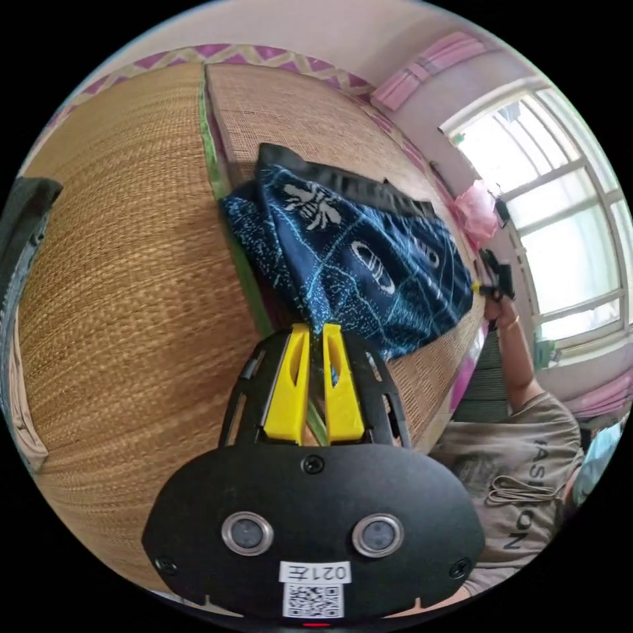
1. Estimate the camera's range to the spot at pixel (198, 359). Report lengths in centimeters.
roughly 19.5 cm
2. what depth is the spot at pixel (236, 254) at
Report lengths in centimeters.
roughly 23.9 cm
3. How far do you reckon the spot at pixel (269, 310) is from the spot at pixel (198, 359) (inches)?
roughly 4.5 in
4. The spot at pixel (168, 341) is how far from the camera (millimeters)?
roughly 179 mm
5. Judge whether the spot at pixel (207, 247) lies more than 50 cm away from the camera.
no
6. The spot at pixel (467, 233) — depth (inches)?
roughly 40.1 in
